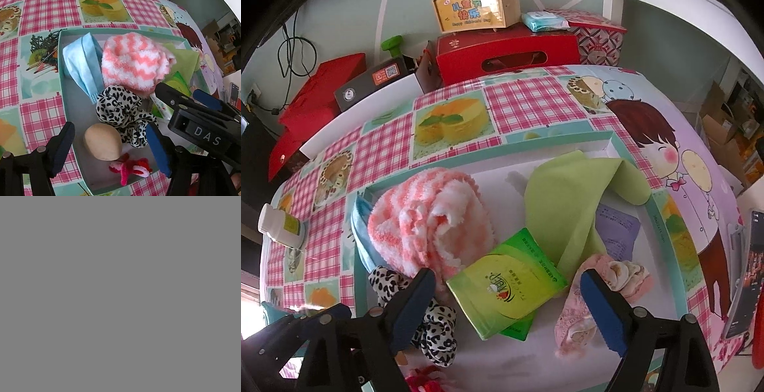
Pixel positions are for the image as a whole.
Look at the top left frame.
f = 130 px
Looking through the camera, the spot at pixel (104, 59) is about 13.3 cm away.
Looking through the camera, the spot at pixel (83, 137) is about 16.0 cm away.
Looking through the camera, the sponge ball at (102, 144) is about 13.4 cm away.
